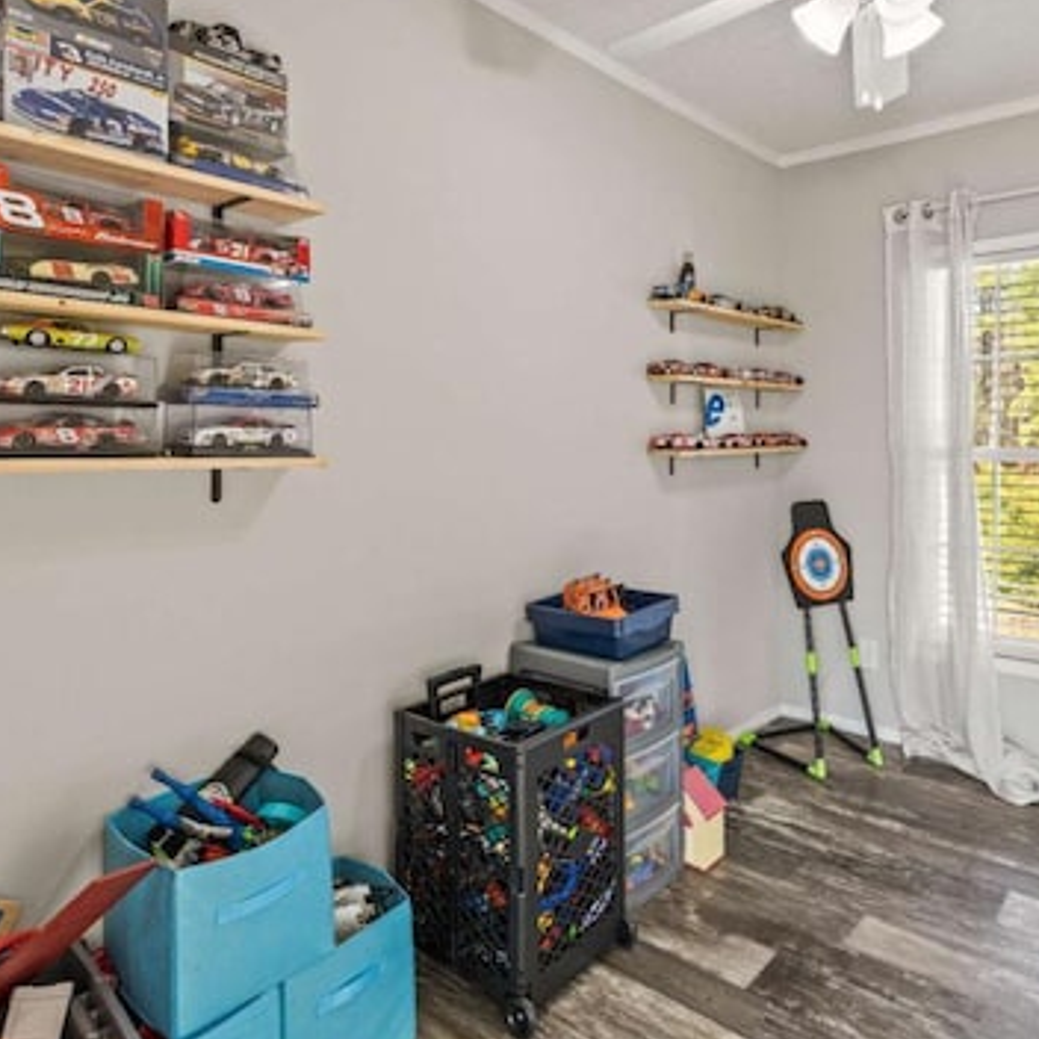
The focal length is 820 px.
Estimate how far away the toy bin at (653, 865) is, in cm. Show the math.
Endpoints: (678, 804), (633, 912)
Physical size ≈ 33.4 cm
Size in pixels = sqrt((678 - 633)^2 + (912 - 804)^2) = 117 px
Depth = focal length * physical size / size in pixels = 820 * 33.4 / 117 = 234.1 cm
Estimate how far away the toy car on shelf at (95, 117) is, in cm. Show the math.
Endpoints: (8, 97), (166, 136)
Physical size ≈ 28.1 cm
Size in pixels = sqrt((166 - 8)^2 + (136 - 97)^2) = 163 px
Depth = focal length * physical size / size in pixels = 820 * 28.1 / 163 = 141.4 cm
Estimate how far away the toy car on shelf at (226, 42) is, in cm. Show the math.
Endpoints: (169, 28), (281, 57)
Physical size ≈ 23.4 cm
Size in pixels = sqrt((281 - 169)^2 + (57 - 28)^2) = 116 px
Depth = focal length * physical size / size in pixels = 820 * 23.4 / 116 = 165.4 cm
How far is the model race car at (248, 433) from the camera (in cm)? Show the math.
Endpoints: (178, 438), (302, 431)
Physical size ≈ 25.3 cm
Size in pixels = sqrt((302 - 178)^2 + (438 - 431)^2) = 124 px
Depth = focal length * physical size / size in pixels = 820 * 25.3 / 124 = 167.3 cm
